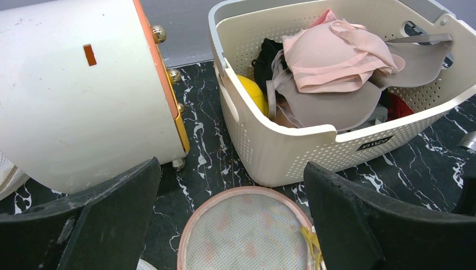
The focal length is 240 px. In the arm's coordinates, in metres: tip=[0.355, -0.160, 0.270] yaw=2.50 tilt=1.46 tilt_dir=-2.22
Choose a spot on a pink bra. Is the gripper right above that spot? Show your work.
Pink bra: at (331, 56)
Spot straight below the gripper: (224, 244)
Gap right in the image ≈ 0.151 m
Gap up in the image ≈ 0.231 m
Image right, in the arm's axes = (cos(yaw), sin(yaw)) = (cos(2.50), sin(2.50)) = (-0.801, 0.598)
Image up, in the arm's axes = (-sin(yaw), cos(yaw)) = (-0.598, -0.801)
Move = gap right × image right + gap up × image up = 0.151 × (-0.801, 0.598) + 0.231 × (-0.598, -0.801) = (-0.259, -0.095) m
New position = tip + move = (0.355, -0.160) + (-0.259, -0.095) = (0.096, -0.255) m
Length of the move = √((-0.259)² + (-0.095)²) = 0.276 m
Lined up (within 0.02 m)? 0.276 ≥ 0.02, so no
